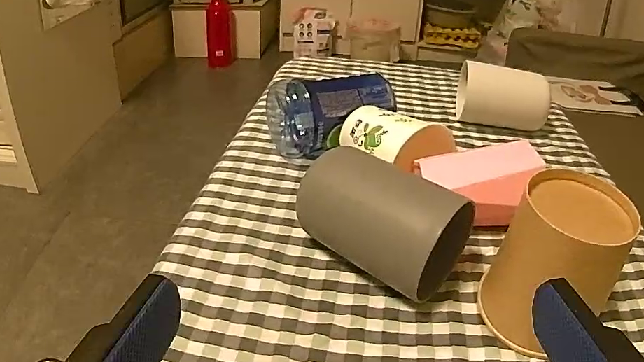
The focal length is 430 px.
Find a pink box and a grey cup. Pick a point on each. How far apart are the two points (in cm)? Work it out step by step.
Pink box: pixel (493, 176), depth ≈ 29.6 cm
Grey cup: pixel (388, 220), depth ≈ 23.9 cm
Difference across the image ≈ 8.3 cm
Depth difference = 29.6 − 23.9 = 5.7 cm
Straight-line distance = √(difference across the image² + depth difference²) = √(8.3² + 5.7²) = 10.1 cm
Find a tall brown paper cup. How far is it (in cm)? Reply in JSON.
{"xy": [575, 227], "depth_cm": 20.4}
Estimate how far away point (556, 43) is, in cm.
119.4
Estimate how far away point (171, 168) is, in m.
1.212
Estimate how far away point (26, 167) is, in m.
0.995
